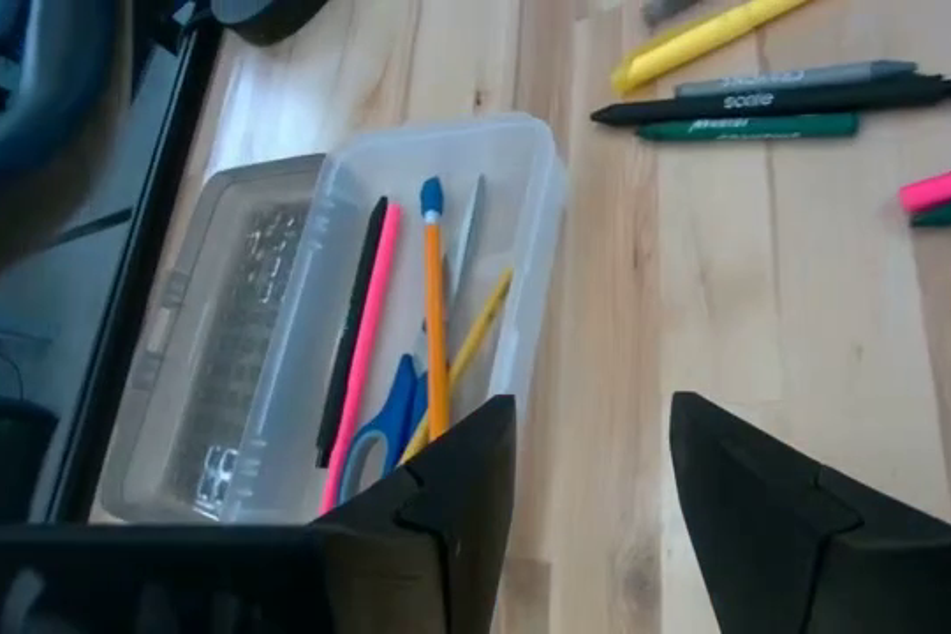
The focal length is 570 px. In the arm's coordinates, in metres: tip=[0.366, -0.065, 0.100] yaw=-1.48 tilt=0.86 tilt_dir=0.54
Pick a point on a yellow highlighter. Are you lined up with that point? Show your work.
Yellow highlighter: at (698, 41)
Spot straight below the gripper: (715, 485)
Offset right in the image: about 0.018 m (as if seen from straight overhead; perspective puts the point's pixel left of the landing spot)
Offset up in the image: about 0.183 m
Image right, in the arm's axes = (cos(yaw), sin(yaw)) = (cos(-1.48), sin(-1.48)) = (0.091, -0.996)
Image up, in the arm's axes = (-sin(yaw), cos(yaw)) = (0.996, 0.091)
Move = offset right * image right + offset up * image up = 0.018 * (0.091, -0.996) + 0.183 * (0.996, 0.091) = (0.184, -0.001) m
New position = tip + move = (0.366, -0.065) + (0.184, -0.001) = (0.550, -0.066) m
Length of the move = sqrt(0.184^2 + (-0.001)^2) = 0.184 m
Lined up (within 0.02 m)? 0.184 >= 0.02, so no
